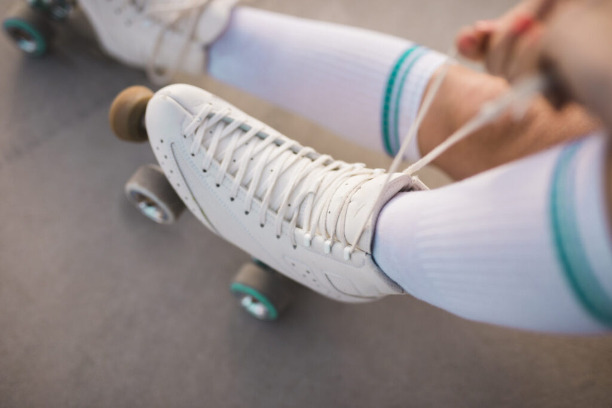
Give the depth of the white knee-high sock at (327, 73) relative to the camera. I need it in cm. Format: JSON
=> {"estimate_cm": 58.8}
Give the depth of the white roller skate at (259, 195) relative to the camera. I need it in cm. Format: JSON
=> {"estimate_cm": 49.8}
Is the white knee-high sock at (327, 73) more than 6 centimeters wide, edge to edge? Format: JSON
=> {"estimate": true}
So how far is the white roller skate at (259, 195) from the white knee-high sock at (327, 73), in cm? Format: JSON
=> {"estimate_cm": 16.8}
